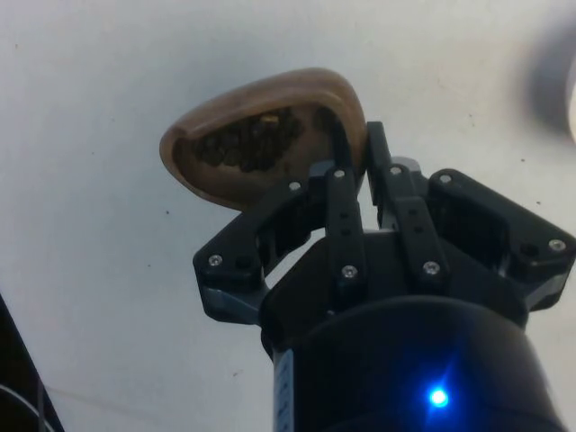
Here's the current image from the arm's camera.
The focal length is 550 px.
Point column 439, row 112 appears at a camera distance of 0.40 m.
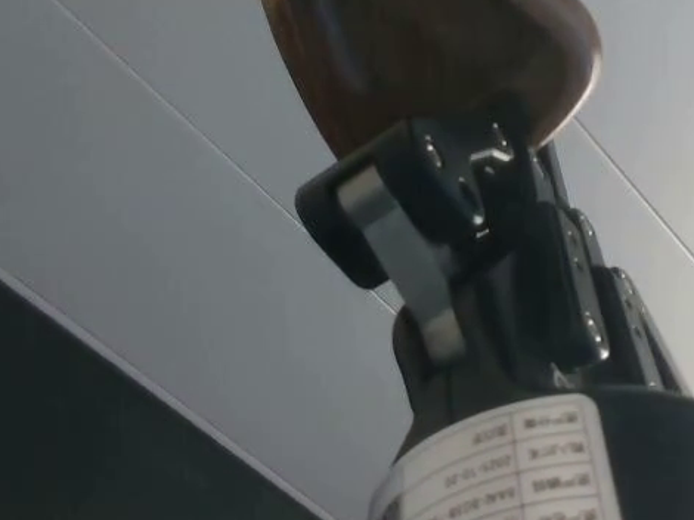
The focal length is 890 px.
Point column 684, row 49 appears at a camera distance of 0.58 m.
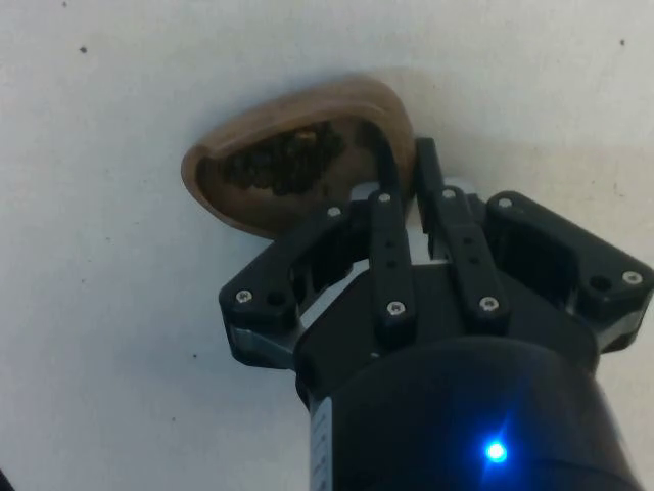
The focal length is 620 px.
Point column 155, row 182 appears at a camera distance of 0.31 m.
